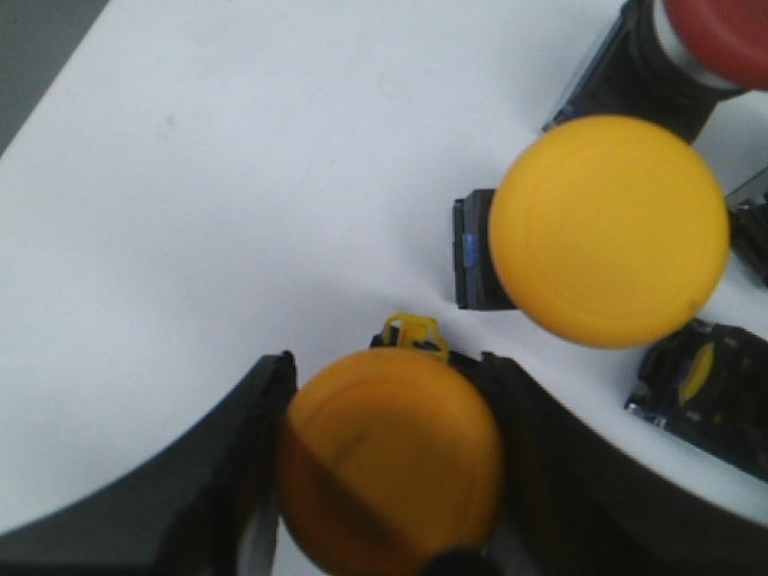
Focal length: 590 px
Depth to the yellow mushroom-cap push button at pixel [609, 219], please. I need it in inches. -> 3.8 in
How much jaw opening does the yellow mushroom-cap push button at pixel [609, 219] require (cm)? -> 3.8 cm
